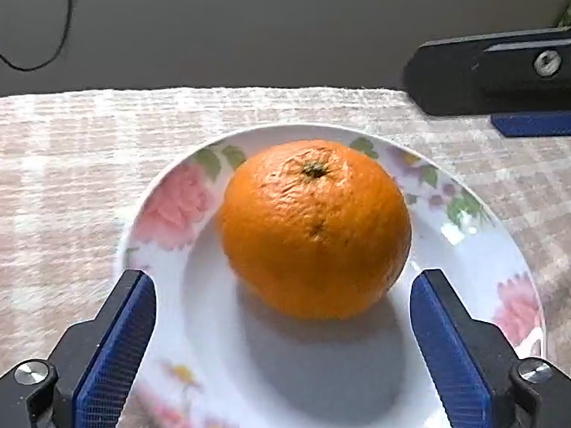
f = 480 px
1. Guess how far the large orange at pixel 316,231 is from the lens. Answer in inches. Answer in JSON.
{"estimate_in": 6.1}
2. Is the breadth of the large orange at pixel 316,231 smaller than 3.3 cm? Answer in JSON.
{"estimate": false}
